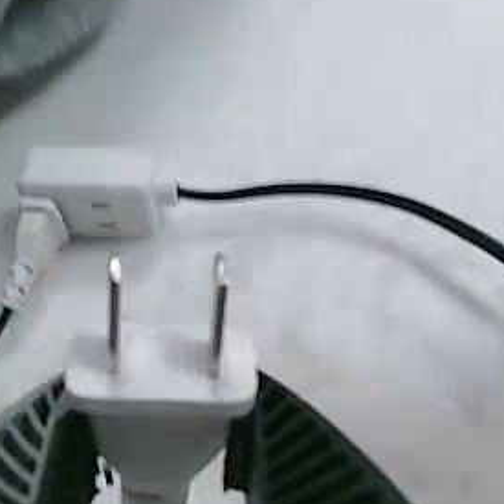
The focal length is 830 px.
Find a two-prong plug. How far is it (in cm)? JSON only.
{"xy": [162, 391], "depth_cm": 10.9}
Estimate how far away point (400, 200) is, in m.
0.264
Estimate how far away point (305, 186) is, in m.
0.274
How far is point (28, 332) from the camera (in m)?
0.255
